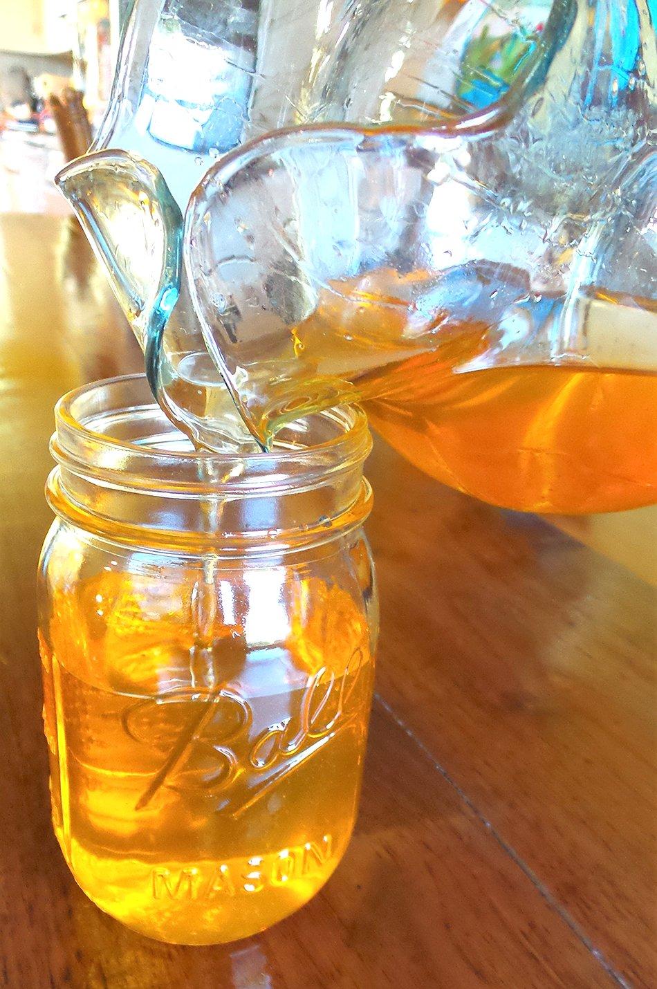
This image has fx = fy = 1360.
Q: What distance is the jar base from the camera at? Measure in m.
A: 0.307 m
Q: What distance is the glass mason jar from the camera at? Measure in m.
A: 0.315 m
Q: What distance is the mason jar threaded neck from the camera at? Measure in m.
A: 0.285 m
